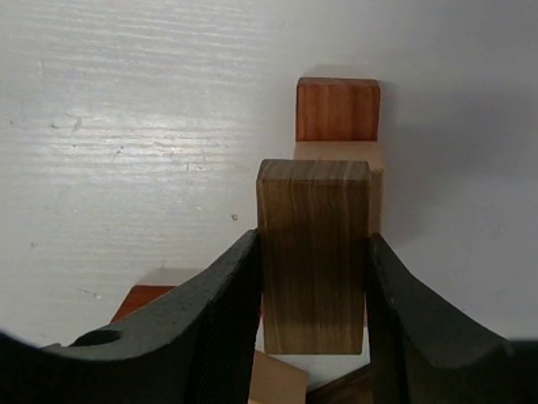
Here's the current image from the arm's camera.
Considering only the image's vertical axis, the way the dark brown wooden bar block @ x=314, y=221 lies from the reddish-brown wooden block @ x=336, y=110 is down.
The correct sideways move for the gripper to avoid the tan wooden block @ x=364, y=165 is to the left.
